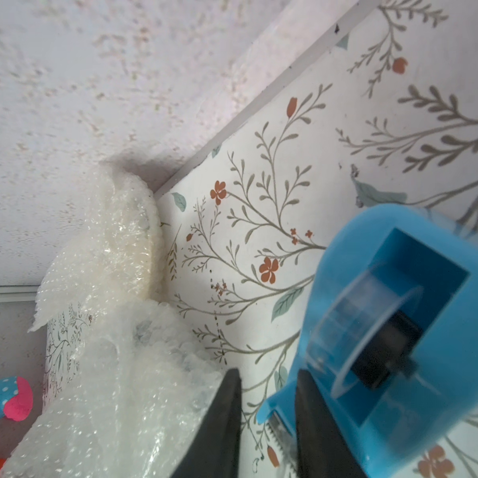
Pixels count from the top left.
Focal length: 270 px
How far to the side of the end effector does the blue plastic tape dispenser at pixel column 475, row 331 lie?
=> Approximately 4.8 cm to the right.
